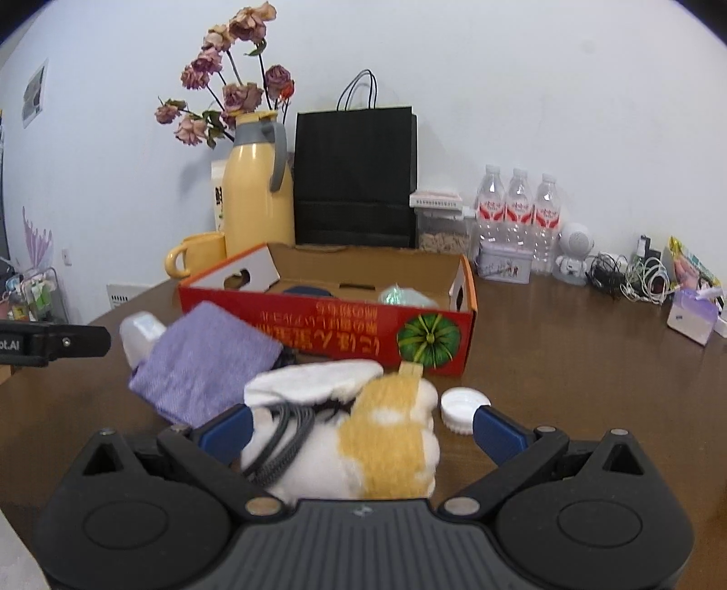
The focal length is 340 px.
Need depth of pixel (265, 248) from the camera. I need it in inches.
roughly 21.5 inches
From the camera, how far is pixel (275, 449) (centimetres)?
roughly 17.8 centimetres
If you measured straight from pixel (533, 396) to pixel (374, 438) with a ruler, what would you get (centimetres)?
roughly 19.9 centimetres
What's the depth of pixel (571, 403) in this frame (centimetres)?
roughly 28.2 centimetres
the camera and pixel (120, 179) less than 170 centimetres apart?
yes
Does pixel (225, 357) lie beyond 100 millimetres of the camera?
yes
